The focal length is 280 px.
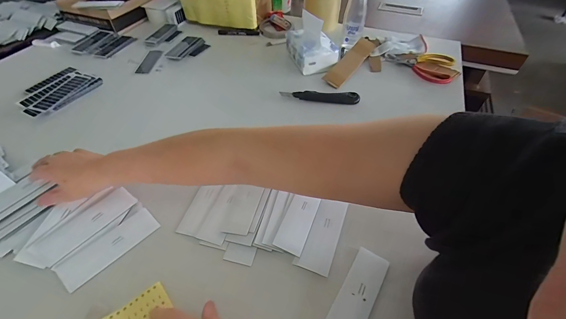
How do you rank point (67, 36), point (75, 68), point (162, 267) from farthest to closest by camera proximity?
1. point (67, 36)
2. point (75, 68)
3. point (162, 267)

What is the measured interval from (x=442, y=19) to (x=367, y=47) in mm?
533

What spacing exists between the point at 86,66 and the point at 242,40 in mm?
436

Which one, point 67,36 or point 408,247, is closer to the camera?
point 408,247

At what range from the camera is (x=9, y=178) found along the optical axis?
477 millimetres

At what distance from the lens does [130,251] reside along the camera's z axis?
0.412m

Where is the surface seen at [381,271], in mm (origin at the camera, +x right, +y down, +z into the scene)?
(137, 156, 391)

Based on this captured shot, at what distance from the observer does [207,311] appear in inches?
13.71

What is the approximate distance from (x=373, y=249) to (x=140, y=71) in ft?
2.343

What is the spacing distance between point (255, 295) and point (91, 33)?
0.927 meters

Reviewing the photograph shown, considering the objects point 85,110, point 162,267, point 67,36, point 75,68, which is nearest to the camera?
point 162,267

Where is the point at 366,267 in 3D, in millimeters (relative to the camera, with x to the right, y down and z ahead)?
(119, 152, 396)

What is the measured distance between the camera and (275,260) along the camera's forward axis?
1.337 feet

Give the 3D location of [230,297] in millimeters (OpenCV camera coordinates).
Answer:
(-71, 186, 376)

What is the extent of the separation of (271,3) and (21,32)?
0.891 meters

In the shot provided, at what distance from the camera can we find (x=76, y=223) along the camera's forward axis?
431 mm

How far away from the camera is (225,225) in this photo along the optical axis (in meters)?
0.435

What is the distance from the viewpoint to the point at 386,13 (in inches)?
40.32

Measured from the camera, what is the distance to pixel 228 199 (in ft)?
1.478

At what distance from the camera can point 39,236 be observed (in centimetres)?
41.5

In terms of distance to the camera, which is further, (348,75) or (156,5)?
(156,5)

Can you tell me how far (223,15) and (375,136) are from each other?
787mm
